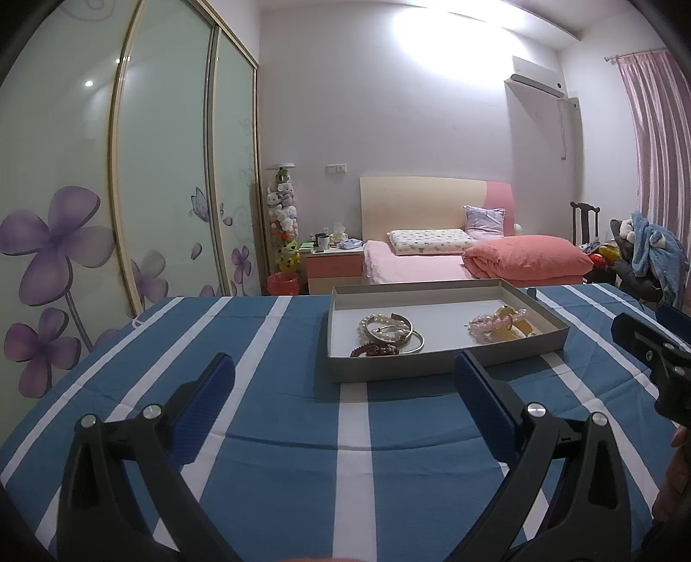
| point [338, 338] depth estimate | 355 mm. |
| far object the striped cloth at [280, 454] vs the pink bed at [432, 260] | The pink bed. |
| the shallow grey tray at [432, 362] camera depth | 260 mm. |
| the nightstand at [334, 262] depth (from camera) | 2020 mm. |
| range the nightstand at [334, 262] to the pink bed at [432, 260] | 732 mm. |
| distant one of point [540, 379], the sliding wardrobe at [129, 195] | The sliding wardrobe at [129, 195]. |
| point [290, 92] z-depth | 1892 mm. |
